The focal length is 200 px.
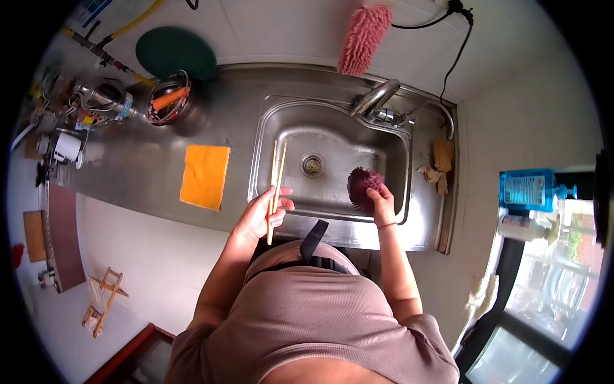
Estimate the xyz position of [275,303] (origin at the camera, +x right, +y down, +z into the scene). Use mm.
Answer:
(-46, 142, 241)

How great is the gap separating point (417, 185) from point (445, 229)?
0.22 m

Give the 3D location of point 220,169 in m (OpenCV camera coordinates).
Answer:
(-0.299, -0.102, 0.614)

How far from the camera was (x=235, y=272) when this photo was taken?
1.261 ft

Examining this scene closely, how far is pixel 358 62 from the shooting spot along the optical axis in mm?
408

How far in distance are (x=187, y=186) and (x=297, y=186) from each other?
1.475 ft

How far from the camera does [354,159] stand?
838mm

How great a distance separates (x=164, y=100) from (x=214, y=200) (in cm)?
44.7

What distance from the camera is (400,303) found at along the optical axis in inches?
14.45

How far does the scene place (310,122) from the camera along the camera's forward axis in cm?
70.9

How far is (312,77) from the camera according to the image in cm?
65.0

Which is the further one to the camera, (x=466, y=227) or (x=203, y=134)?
(x=203, y=134)

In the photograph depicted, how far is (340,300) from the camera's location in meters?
0.26

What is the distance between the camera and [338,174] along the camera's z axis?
838 millimetres

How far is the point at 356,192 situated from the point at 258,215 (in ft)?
0.99

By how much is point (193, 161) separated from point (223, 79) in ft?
1.14

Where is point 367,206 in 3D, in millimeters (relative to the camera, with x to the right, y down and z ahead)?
(166, 22, 546)

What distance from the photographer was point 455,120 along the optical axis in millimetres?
590

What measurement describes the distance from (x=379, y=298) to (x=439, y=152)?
0.61 metres
